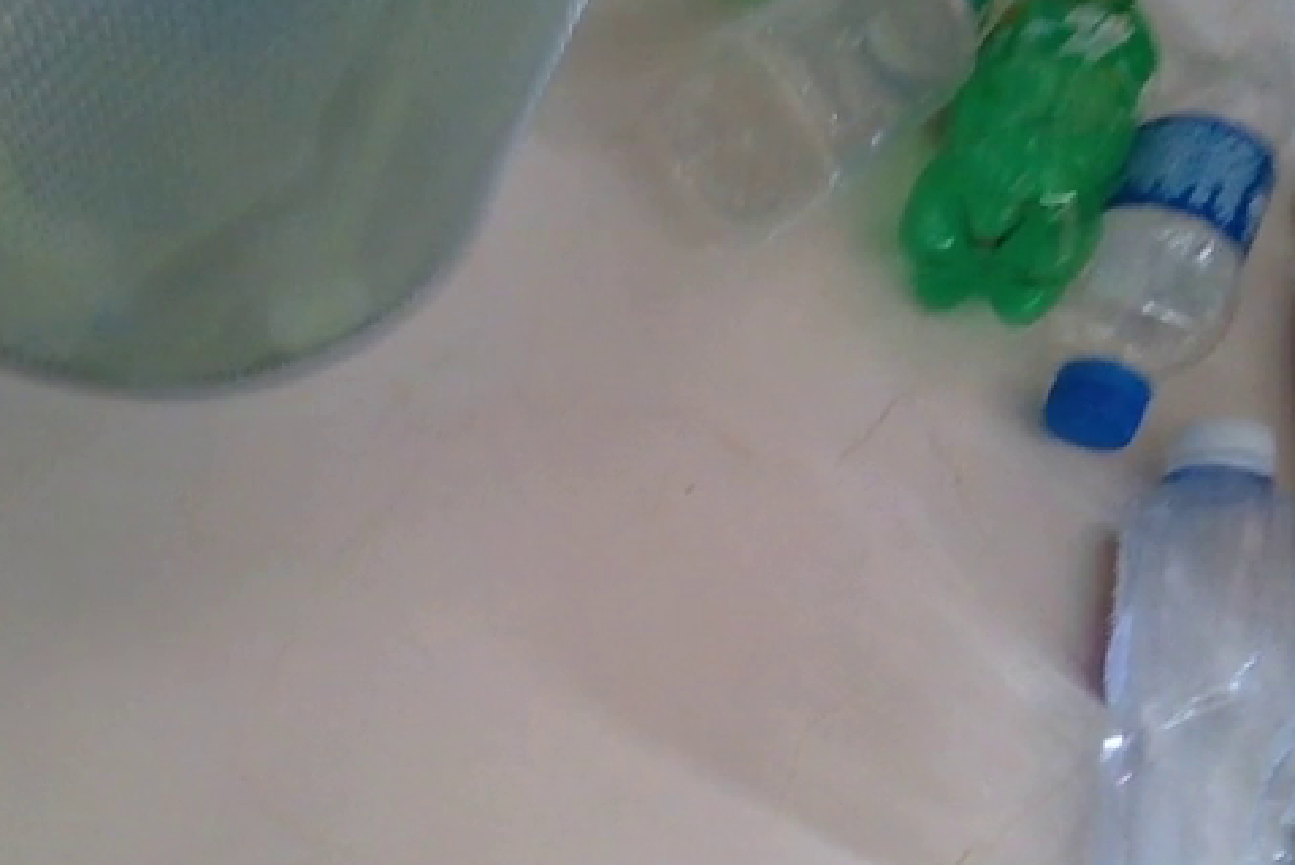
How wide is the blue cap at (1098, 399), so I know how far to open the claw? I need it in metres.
roughly 0.029 metres
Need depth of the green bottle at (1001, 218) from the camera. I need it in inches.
About 13.0 inches.
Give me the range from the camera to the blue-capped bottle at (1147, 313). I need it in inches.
Maybe 13.6 inches.
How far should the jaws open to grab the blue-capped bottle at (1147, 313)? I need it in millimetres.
About 47 millimetres across.
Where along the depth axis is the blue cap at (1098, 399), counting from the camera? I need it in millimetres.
The camera is 345 millimetres from the blue cap at (1098, 399).
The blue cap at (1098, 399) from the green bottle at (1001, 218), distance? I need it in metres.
Close to 0.068 metres.
